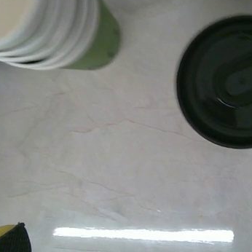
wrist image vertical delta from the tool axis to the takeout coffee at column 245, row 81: 2.0 cm up
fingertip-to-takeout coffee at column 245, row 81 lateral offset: 4.9 cm right
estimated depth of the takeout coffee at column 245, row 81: 18.2 cm
